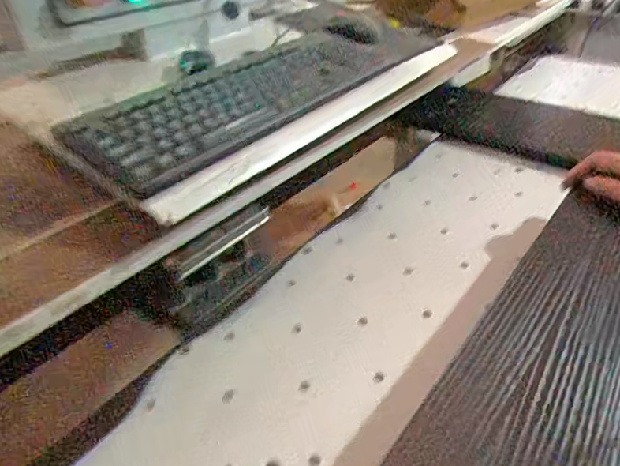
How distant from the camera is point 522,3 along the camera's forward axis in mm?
959

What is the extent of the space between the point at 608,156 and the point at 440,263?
23.6cm

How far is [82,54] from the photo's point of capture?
1.874 feet

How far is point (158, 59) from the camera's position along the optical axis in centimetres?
63.3

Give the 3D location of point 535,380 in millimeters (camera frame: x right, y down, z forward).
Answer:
(189, 123, 385)

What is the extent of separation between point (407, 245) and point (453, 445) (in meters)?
0.296

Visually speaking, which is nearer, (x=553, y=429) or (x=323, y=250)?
(x=553, y=429)

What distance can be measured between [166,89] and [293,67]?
0.177 meters

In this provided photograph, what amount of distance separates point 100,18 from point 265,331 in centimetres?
41.0

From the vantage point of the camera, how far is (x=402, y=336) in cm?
47.5

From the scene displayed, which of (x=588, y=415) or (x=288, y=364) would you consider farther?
(x=288, y=364)

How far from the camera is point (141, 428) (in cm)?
40.0

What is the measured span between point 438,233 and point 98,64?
49.4 centimetres

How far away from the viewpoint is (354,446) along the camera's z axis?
384 millimetres

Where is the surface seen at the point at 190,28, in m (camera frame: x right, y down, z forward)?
(-0.171, -0.292, 0.657)

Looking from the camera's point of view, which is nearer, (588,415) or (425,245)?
(588,415)

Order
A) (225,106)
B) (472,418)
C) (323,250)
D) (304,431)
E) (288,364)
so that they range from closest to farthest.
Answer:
(472,418) → (304,431) → (288,364) → (225,106) → (323,250)

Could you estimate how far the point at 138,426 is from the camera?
40.2 cm

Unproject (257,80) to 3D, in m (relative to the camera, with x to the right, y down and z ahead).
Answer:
(-0.064, -0.186, 0.560)

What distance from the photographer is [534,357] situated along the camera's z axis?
1.307 ft

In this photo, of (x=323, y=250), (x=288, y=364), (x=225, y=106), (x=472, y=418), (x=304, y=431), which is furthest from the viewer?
(x=323, y=250)

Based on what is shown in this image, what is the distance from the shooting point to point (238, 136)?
478mm

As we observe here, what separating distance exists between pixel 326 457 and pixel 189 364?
0.531 feet
